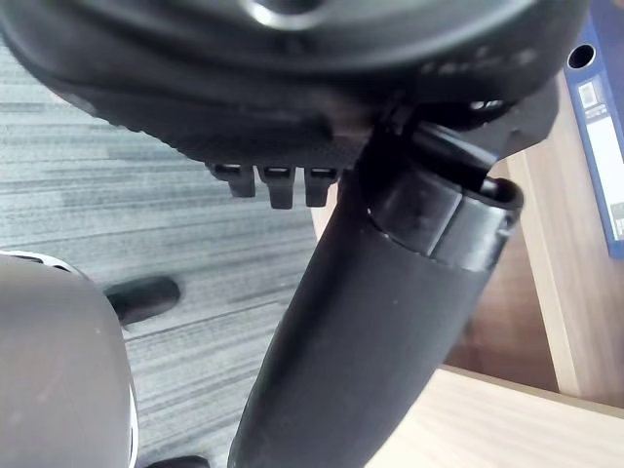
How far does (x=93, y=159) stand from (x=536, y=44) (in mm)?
663

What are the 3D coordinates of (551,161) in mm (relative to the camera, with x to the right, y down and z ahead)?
(233, -90, 296)

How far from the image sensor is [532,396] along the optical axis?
0.284 m

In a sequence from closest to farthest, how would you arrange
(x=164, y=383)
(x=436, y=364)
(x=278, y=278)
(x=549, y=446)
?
(x=436, y=364) → (x=549, y=446) → (x=164, y=383) → (x=278, y=278)

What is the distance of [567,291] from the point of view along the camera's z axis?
0.282 metres

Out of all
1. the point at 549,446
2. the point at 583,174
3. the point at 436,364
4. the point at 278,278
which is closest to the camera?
the point at 436,364

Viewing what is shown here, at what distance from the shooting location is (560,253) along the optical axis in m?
0.284

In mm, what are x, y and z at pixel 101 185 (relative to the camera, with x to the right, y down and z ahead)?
(-394, -114, 520)

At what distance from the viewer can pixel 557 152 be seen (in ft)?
1.000

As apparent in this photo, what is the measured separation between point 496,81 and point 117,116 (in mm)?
70

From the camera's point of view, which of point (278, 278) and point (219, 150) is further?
point (278, 278)

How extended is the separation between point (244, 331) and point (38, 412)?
1.493ft

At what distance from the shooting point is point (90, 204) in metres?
0.509

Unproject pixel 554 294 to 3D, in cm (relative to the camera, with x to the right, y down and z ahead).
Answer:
(21.9, 4.3, 27.5)

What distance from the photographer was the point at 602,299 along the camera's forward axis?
310mm

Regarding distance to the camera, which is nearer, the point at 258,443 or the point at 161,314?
the point at 258,443

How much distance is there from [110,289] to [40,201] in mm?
181

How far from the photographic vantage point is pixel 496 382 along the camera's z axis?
1.049ft

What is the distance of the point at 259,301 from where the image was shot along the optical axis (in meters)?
0.613

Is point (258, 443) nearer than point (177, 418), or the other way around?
point (258, 443)

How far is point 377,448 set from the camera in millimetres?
77

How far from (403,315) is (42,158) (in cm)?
67.3

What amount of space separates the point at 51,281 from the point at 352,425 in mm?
214
